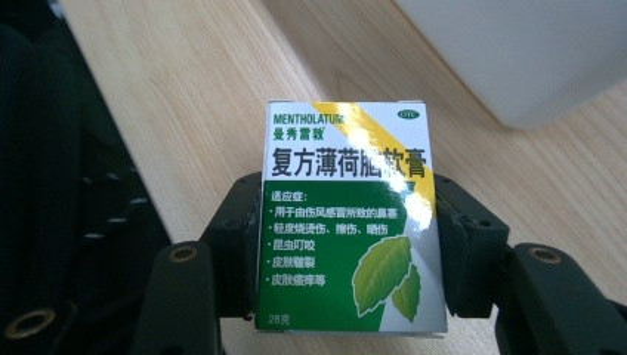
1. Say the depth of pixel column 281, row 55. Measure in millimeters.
approximately 157 mm
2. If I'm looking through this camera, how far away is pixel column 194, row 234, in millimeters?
approximately 134 mm
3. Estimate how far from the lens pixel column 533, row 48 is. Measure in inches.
approximately 4.3 in
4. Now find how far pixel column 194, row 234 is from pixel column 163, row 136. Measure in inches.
approximately 1.9 in
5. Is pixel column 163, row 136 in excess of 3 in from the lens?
yes
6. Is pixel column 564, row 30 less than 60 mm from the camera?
no
